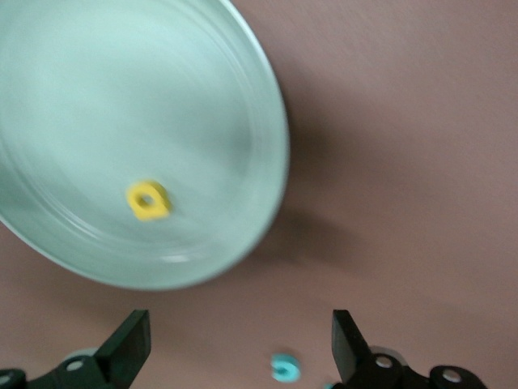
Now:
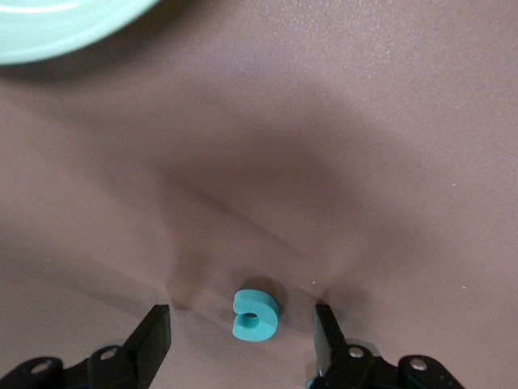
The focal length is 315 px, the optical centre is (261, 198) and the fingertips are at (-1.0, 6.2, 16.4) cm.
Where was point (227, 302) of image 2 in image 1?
[268, 360]
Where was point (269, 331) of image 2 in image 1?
[294, 376]
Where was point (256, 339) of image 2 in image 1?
[289, 381]
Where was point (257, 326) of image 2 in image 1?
[288, 374]
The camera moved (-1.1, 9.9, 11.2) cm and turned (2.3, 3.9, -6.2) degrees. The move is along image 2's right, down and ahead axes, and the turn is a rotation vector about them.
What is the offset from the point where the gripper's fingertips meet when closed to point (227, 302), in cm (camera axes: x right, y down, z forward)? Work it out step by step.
Match in image 1: (268, 360)
Lens distortion: small
With the camera's turn undone = (268, 360) rotated by (-2.3, -3.9, 6.2) degrees = (228, 375)
Shift in y = 375 - 302 = 73 px
Pixels from centre = 375 - 198 = 177 px
Depth = (focal length * move down - pixels from centre * move ahead) / shift = (315 * 9.9 - 177 * 11.2) / 73 = (3118.5 - 1982.4) / 73 = 1136.1 / 73 = 15.6 cm
Right of the camera = (x - centre x) * depth / focal length = (227 - 261) * 15.6 / 315 = -1.7 cm
Down from the camera = (y - centre y) * depth / focal length = (302 - 198) * 15.6 / 315 = 5.2 cm
Offset = (right, down, depth) - fingertips = (-1.7, 5.2, 15.6) - (-1.0, 6.2, 16.4) = (-0.7, -1.0, -0.8) cm
Between the fingers? maybe
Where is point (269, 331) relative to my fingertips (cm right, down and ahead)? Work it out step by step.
Match in image 1: (294, 376)
Lens distortion: small
With the camera's turn undone = (294, 376) rotated by (-2.3, -3.9, 6.2) degrees = (253, 394)
Shift in y = 394 - 331 = 63 px
Pixels from centre = 394 - 198 = 196 px
Depth = (focal length * move down - pixels from centre * move ahead) / shift = (315 * 9.9 - 196 * 11.2) / 63 = (3118.5 - 2195.2) / 63 = 923.3 / 63 = 14.7 cm
Right of the camera = (x - centre x) * depth / focal length = (269 - 261) * 14.7 / 315 = 0.4 cm
Down from the camera = (y - centre y) * depth / focal length = (331 - 198) * 14.7 / 315 = 6.2 cm
Offset = (right, down, depth) - fingertips = (0.4, 6.2, 14.7) - (-1.0, 6.2, 16.4) = (1.4, 0.0, -1.7) cm
Between the fingers? yes
